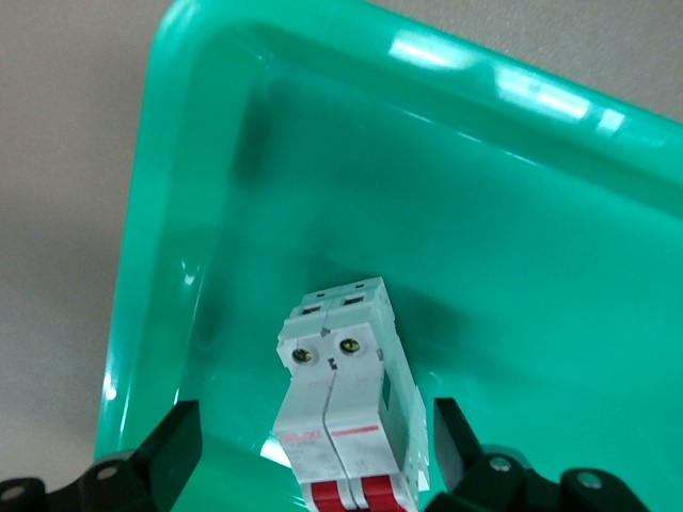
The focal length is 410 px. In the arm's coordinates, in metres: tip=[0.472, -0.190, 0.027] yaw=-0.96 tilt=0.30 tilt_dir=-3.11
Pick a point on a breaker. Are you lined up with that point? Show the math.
Breaker: at (349, 429)
Spot straight below the gripper: (316, 407)
Error right in the picture ≈ 0.017 m
Error up in the picture ≈ 0.020 m, after correcting for the viewing angle (in raw pixels, the point is below the landing spot)
Picture right, in the arm's axes = (cos(yaw), sin(yaw)) = (cos(-0.96), sin(-0.96)) = (0.574, -0.819)
Picture up, in the arm's axes = (-sin(yaw), cos(yaw)) = (0.819, 0.574)
Move = error right × picture right + error up × picture up = 0.017 × (0.574, -0.819) + 0.020 × (0.819, 0.574) = (0.026, -0.002) m
Goal = tip + move = (0.472, -0.190) + (0.026, -0.002) = (0.498, -0.192) m
Distance to move = √(0.026² + (-0.002)²) = 0.026 m
Lined up (within 0.02 m)? 0.026 ≥ 0.02, so no
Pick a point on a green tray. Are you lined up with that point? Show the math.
Green tray: at (328, 143)
Spot straight below the gripper: (316, 407)
Error right in the picture ≈ 0.001 m
Error up in the picture ≈ 0.098 m
Picture right, in the arm's axes = (cos(yaw), sin(yaw)) = (cos(-0.96), sin(-0.96)) = (0.574, -0.819)
Picture up, in the arm's axes = (-sin(yaw), cos(yaw)) = (0.819, 0.574)
Move = error right × picture right + error up × picture up = 0.001 × (0.574, -0.819) + 0.098 × (0.819, 0.574) = (0.081, 0.055) m
Goal = tip + move = (0.472, -0.190) + (0.081, 0.055) = (0.553, -0.135) m
Distance to move = √(0.081² + 0.055²) = 0.098 m
Lined up (within 0.02 m)? 0.098 ≥ 0.02, so no
